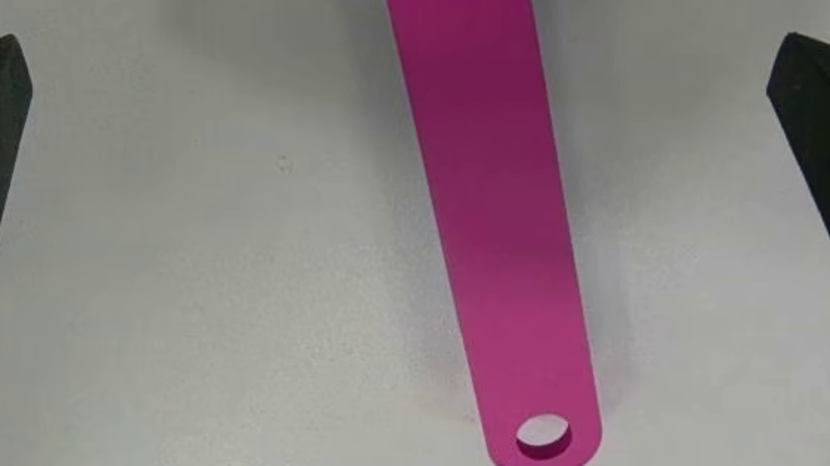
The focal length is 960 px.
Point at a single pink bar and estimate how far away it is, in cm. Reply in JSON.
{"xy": [471, 83], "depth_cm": 14.1}
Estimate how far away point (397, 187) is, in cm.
15.8
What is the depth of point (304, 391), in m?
0.171
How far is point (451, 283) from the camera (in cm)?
15.3
